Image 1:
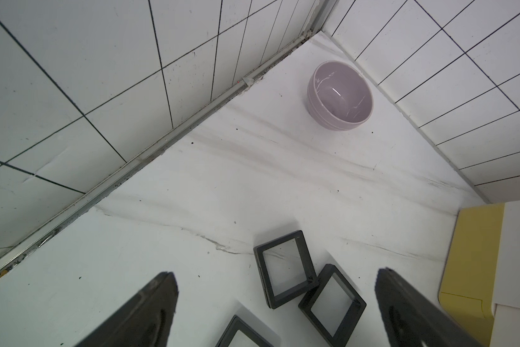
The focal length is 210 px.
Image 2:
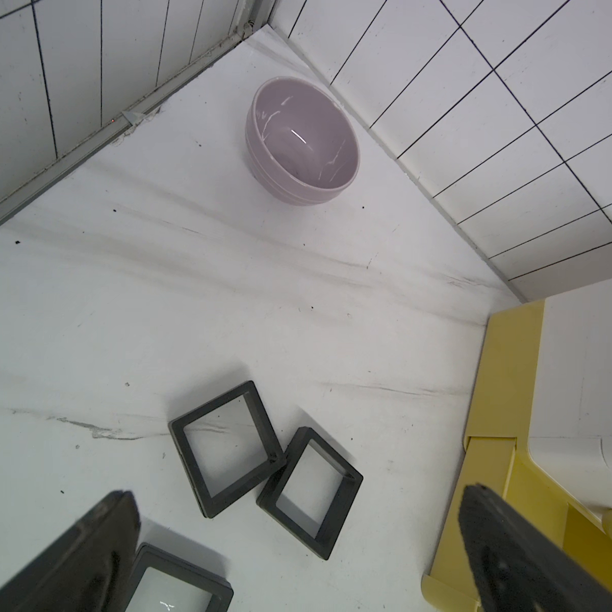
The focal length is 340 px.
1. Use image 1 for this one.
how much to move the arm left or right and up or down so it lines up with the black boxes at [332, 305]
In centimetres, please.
8.7 cm right / 21.5 cm down.
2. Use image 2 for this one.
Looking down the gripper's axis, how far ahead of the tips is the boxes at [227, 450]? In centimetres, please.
13.3 cm.
